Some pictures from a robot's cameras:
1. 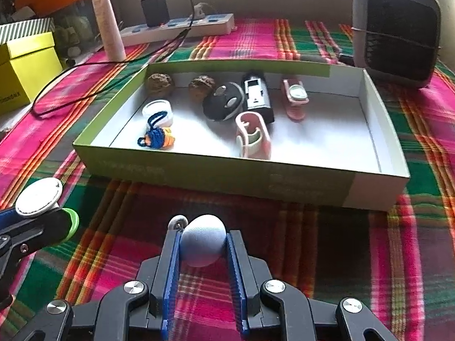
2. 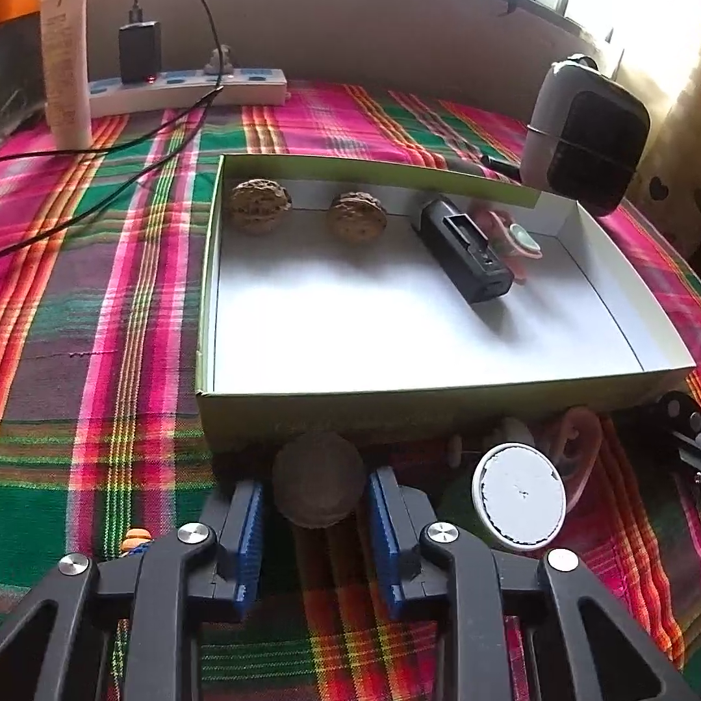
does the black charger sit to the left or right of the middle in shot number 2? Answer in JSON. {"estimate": "right"}
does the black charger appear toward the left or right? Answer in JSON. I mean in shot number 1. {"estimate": "left"}
